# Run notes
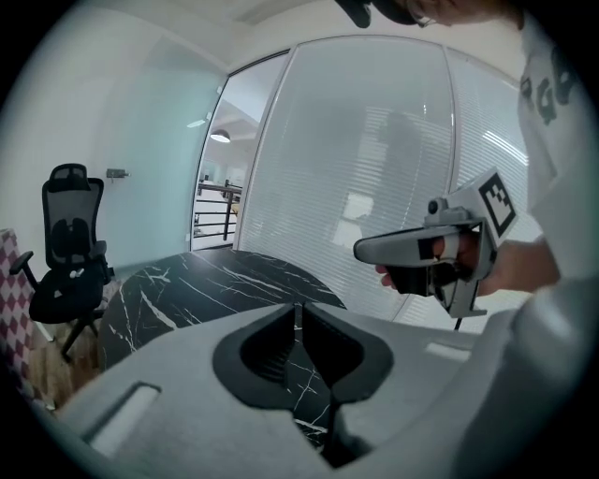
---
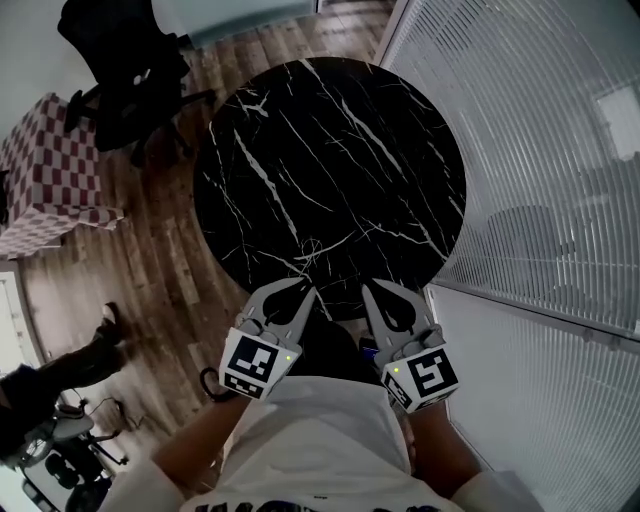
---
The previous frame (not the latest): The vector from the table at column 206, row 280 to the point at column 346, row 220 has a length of 64.1 centimetres.
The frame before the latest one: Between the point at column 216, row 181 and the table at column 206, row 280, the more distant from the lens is the point at column 216, row 181.
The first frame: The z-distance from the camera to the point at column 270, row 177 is 83.6 centimetres.
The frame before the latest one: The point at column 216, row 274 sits 49.6 centimetres from the camera.
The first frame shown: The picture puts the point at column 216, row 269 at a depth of 52.3 centimetres.
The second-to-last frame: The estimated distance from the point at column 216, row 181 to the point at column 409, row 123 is 270.1 centimetres.
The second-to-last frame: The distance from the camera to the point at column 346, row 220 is 64.6 centimetres.
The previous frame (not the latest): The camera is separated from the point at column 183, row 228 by 143.1 centimetres.
